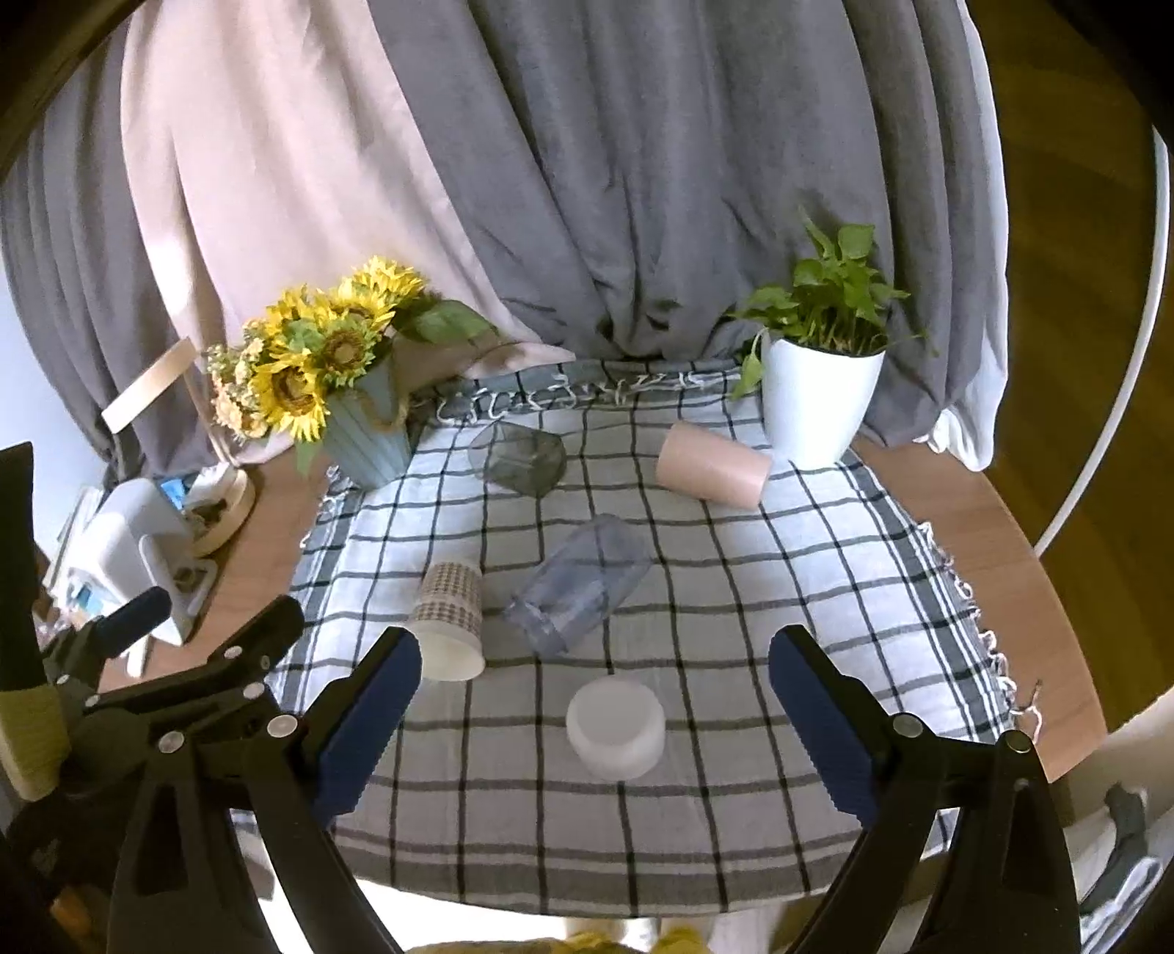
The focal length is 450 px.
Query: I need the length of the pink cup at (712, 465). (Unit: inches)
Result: 4.2
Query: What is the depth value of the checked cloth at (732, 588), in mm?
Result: 386
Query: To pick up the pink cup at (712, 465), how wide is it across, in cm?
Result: 6.8
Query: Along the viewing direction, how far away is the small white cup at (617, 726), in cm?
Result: 25.5
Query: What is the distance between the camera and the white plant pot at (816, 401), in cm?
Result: 41.4
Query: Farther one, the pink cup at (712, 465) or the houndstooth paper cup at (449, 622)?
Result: pink cup
